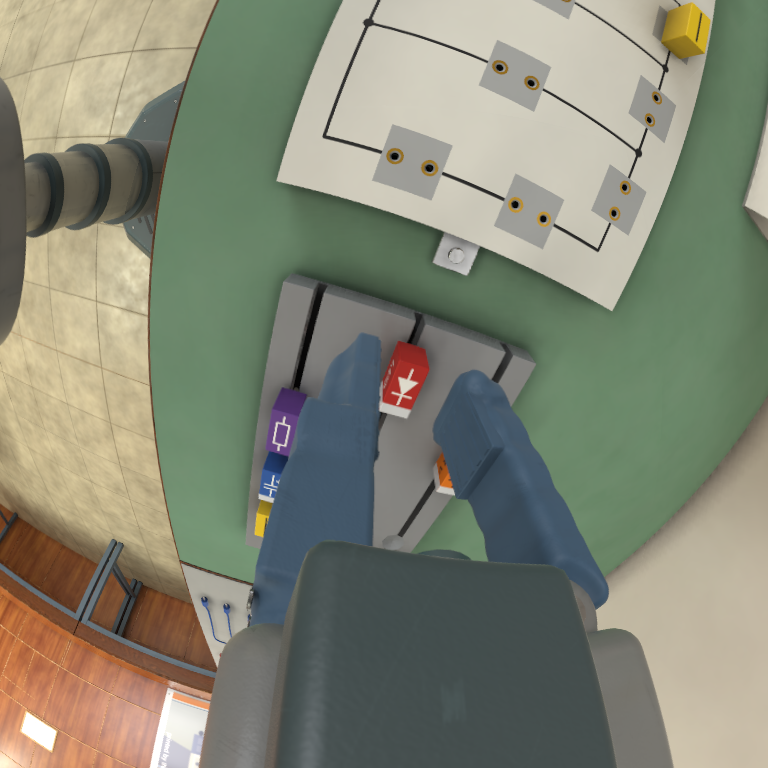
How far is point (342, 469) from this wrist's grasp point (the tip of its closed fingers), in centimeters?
7.9

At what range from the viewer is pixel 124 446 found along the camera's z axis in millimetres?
1363

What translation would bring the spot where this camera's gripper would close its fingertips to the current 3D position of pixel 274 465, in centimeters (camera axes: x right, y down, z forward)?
(-7.4, 6.4, 9.2)

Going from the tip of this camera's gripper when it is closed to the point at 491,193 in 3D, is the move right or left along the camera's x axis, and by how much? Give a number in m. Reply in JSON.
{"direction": "right", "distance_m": 0.063}

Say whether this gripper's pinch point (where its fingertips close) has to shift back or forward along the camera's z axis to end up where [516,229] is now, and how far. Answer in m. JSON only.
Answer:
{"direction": "forward", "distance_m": 0.025}

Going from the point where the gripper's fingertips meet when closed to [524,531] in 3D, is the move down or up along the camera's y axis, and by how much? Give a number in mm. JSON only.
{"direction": "down", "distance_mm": 47}

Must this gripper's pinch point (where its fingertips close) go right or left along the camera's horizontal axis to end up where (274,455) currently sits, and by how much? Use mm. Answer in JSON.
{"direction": "left", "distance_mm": 76}

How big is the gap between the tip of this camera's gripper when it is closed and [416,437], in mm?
114

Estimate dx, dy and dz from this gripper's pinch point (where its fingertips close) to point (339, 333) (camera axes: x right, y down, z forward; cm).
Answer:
(-2.2, -2.5, 5.9)

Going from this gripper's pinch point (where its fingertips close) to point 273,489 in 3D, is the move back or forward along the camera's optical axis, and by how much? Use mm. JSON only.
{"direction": "forward", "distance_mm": 96}

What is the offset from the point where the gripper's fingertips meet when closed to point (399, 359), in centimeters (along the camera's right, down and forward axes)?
(1.3, -0.8, 4.1)

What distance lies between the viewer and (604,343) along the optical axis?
0.762 ft

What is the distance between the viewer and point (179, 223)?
188mm

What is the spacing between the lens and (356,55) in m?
0.125

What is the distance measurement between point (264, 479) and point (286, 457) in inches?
0.94

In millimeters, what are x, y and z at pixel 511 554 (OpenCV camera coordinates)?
(37, 50, 91)

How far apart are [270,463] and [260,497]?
0.034 meters

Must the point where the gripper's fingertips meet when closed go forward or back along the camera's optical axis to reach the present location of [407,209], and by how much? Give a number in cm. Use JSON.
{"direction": "forward", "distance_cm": 2.1}

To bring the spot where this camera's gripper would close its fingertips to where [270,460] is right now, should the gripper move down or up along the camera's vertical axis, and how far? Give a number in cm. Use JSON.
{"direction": "down", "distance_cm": 6.1}
